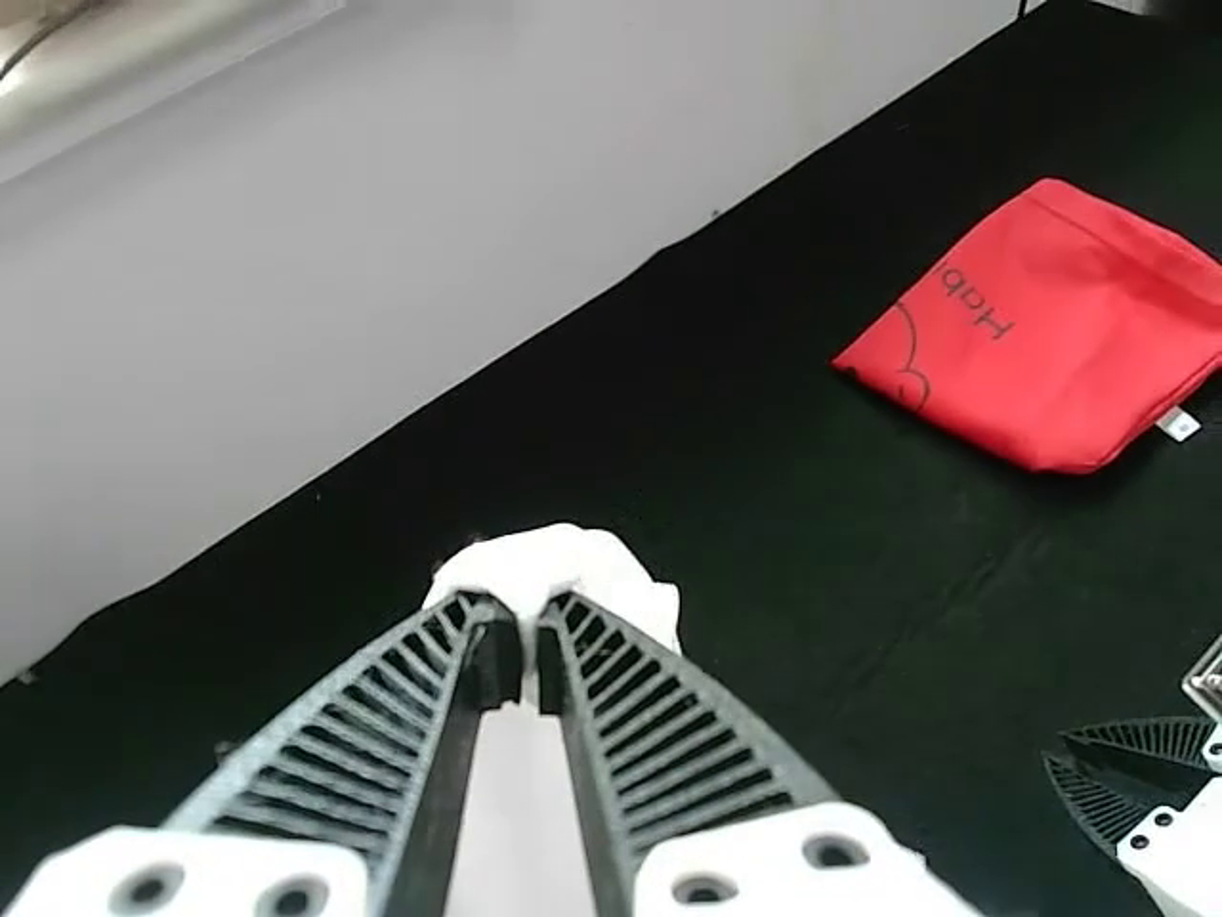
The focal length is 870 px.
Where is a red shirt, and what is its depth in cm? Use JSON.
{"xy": [1041, 344], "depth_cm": 51.3}
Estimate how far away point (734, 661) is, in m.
0.44
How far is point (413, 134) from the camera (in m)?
0.54
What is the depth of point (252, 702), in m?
0.50
